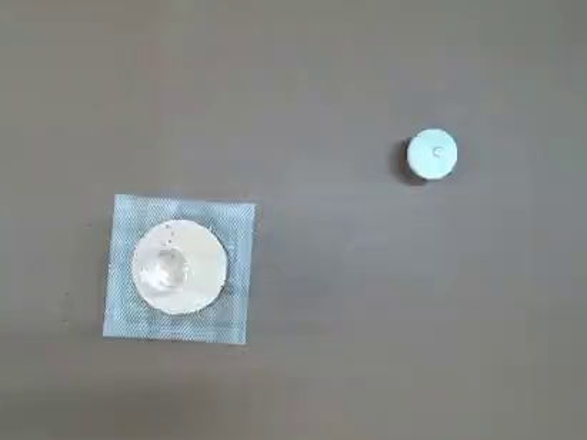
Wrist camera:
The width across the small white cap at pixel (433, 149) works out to 5.1cm.
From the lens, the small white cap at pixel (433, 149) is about 57.1cm away.
